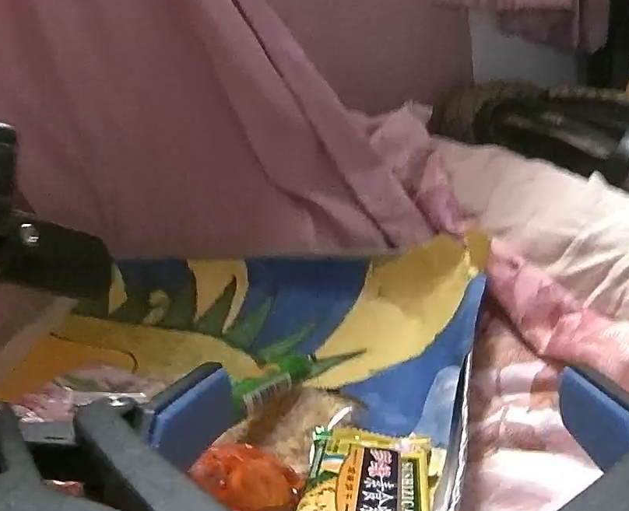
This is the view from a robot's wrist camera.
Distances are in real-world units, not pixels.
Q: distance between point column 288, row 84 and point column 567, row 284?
Roughly 11.1 inches.
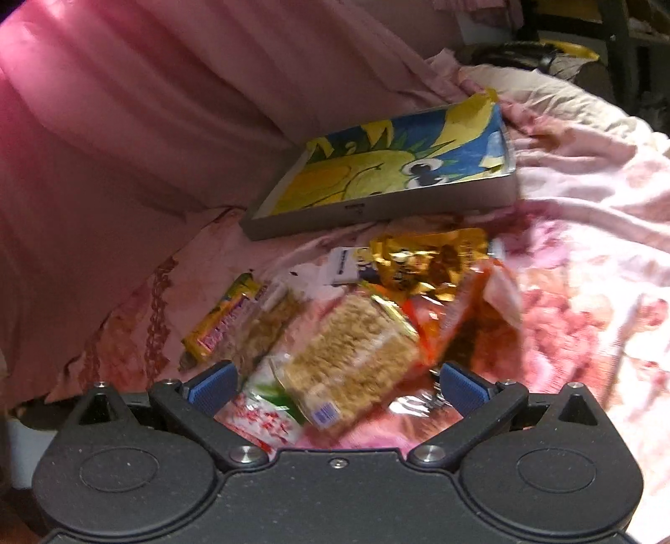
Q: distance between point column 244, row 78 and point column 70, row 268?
Roughly 20.4 inches.
